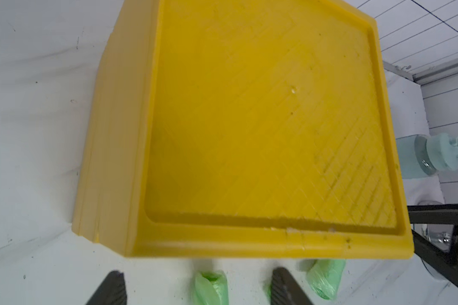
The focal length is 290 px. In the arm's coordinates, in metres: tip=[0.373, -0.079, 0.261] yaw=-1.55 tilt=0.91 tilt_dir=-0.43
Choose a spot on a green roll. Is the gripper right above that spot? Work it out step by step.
Green roll: at (210, 293)
Where the gripper would land: (75, 240)
Error right in the image ~ 0.143 m
Error up in the image ~ -0.054 m
Image right, in the arm's axes = (cos(yaw), sin(yaw)) = (cos(-1.55), sin(-1.55)) = (0.021, -1.000)
Image up, in the arm's axes = (-sin(yaw), cos(yaw)) = (1.000, 0.021)
Move = error right * image right + error up * image up = 0.143 * (0.021, -1.000) + (-0.054) * (1.000, 0.021) = (-0.051, -0.144) m
Goal = tip + move = (0.373, -0.079) + (-0.051, -0.144) = (0.322, -0.223) m
Length of the move = sqrt((-0.051)**2 + (-0.144)**2) = 0.153 m
Lined up (within 0.02 m)? 0.153 >= 0.02, so no
